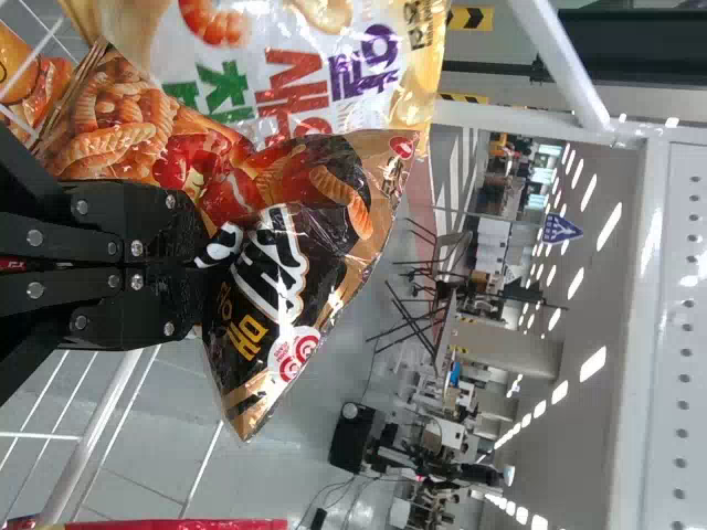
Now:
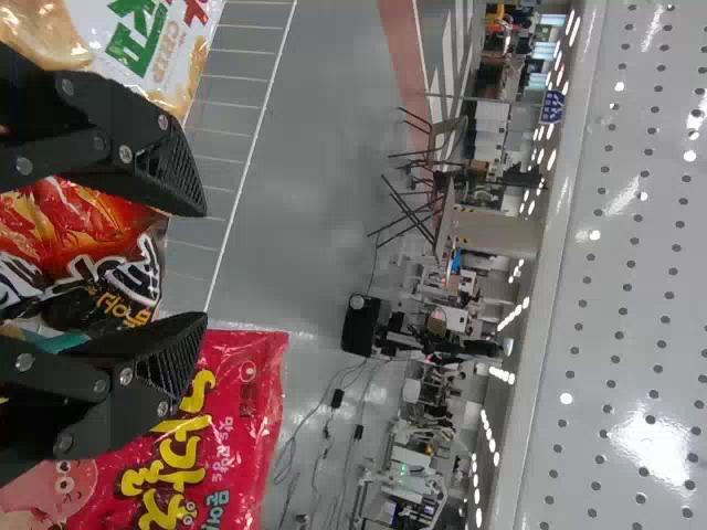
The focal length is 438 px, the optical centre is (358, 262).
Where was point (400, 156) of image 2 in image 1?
[404, 263]
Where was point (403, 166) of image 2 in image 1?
[407, 273]
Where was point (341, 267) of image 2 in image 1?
[337, 372]
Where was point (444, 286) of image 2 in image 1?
[441, 398]
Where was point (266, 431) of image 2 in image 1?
out of view
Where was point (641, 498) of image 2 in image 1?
out of view
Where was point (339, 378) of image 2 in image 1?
[323, 495]
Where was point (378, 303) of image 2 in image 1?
[372, 413]
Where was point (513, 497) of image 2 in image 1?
out of view
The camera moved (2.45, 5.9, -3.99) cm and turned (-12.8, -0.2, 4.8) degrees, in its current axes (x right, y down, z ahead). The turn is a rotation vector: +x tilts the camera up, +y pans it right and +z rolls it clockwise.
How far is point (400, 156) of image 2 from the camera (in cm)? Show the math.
Same point in image 1: (404, 263)
Lens distortion: small
Without the rotation = (404, 263) rotated by (12.8, 0.2, -4.8) degrees = (403, 160)
Parallax in y = 160 - 156 = 4 px, too small to triangulate
Estimated depth: about 491.4 cm
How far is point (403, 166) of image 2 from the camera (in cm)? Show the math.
Same point in image 1: (407, 273)
Lens distortion: small
Without the rotation = (407, 273) rotated by (12.8, 0.2, -4.8) degrees = (406, 170)
Parallax in y = 170 - 166 = 4 px, too small to triangulate
Estimated depth: about 505.1 cm
